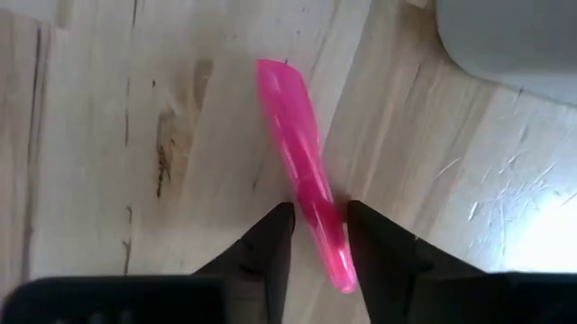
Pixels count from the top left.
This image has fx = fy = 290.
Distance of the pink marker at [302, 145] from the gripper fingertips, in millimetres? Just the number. 37
